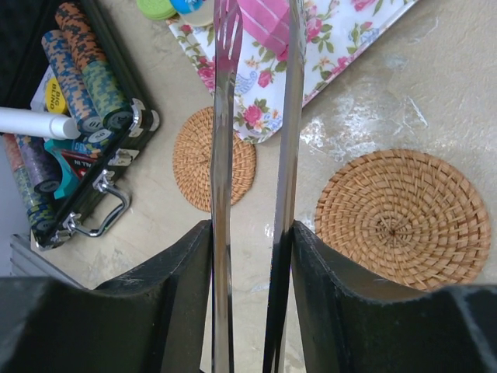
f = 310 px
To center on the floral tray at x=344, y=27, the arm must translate right.
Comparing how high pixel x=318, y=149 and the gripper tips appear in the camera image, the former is higher.
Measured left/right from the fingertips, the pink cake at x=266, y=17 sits 1.0 cm to the right.
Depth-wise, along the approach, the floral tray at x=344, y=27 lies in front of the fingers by 14.4 cm.
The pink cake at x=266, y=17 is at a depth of 21.6 cm.
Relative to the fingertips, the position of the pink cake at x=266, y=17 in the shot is higher.
